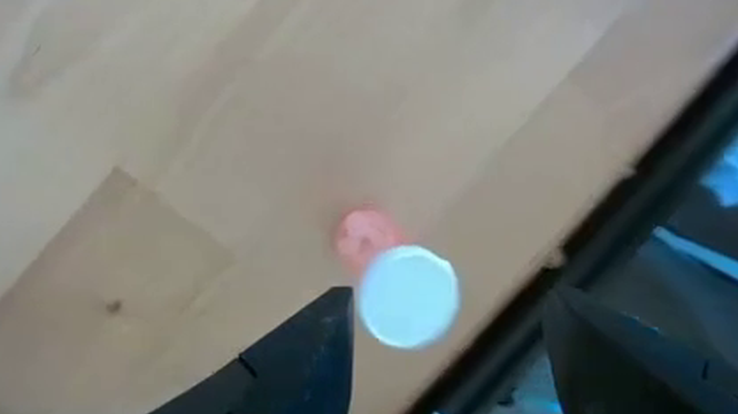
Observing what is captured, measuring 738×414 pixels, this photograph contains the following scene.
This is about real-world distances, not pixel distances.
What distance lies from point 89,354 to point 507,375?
16.3cm

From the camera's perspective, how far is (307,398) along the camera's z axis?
0.071 meters

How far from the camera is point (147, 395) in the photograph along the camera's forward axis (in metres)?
0.209

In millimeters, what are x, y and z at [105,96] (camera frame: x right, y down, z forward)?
(-81, -34, 178)

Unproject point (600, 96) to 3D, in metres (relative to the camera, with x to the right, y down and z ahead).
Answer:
(0.090, -0.043, 0.219)

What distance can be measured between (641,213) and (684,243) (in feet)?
0.096

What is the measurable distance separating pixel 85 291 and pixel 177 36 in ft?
0.293

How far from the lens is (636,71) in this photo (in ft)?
0.722

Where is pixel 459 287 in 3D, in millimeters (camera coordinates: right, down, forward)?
(36, 32, 228)

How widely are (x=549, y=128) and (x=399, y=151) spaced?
60 millimetres

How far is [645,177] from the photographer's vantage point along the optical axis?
0.232m

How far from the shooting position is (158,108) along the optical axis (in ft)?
0.600

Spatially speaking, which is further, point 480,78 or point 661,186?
point 661,186

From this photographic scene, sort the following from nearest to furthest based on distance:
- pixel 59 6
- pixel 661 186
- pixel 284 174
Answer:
pixel 59 6 → pixel 284 174 → pixel 661 186

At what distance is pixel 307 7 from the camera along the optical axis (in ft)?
0.607

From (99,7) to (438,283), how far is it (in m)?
0.127

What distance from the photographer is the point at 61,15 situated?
0.170m

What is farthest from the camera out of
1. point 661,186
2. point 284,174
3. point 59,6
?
point 661,186

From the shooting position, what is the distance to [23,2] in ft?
0.546

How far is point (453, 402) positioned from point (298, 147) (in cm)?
12.6

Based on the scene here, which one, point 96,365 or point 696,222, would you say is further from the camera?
point 696,222

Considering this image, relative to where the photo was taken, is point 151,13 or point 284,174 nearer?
point 151,13

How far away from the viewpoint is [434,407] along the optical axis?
23.8 centimetres
